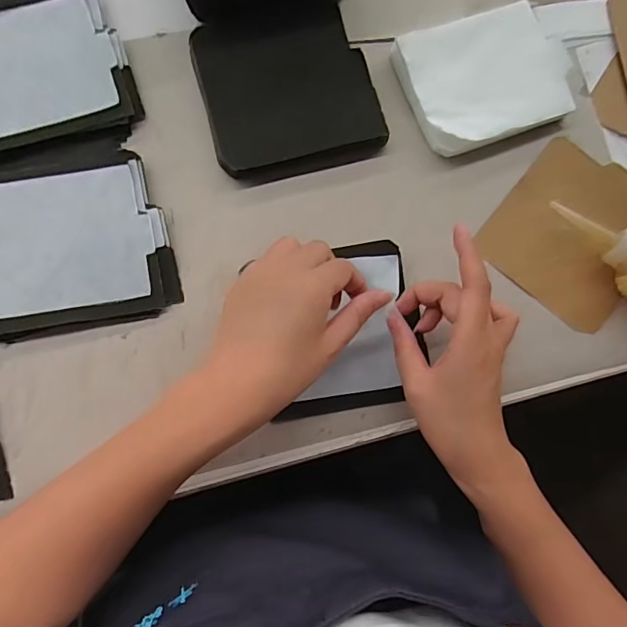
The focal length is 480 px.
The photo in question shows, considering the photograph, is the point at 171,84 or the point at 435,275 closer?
the point at 435,275

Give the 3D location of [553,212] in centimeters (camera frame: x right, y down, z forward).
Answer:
(20.0, -8.4, 39.4)

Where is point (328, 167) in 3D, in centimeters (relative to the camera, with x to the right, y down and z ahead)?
(1.3, -12.1, 39.8)

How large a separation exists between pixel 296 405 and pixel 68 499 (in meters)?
0.164

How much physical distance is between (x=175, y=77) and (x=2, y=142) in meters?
0.147

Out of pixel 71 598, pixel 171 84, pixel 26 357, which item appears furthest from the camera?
pixel 171 84

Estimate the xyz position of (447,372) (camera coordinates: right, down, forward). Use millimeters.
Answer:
(88, 39, 310)

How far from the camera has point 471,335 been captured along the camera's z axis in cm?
30.0

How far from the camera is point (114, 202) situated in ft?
1.247

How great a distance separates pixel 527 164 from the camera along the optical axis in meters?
0.403

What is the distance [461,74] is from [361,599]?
0.394m

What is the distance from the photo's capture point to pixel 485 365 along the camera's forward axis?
0.987ft

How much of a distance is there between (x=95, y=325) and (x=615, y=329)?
1.381 ft

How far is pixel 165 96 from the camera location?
41.0 cm

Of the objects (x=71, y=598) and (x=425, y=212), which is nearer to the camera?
(x=71, y=598)

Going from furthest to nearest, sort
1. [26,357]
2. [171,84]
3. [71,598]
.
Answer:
[171,84] > [26,357] > [71,598]

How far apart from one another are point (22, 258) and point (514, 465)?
38.7 centimetres

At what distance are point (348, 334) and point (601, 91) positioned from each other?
13.17 inches

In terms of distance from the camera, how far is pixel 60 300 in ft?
1.212

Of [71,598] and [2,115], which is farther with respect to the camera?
[2,115]

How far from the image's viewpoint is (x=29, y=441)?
358 millimetres

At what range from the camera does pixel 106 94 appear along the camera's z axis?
39.3 cm

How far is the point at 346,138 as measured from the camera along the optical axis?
0.390 metres
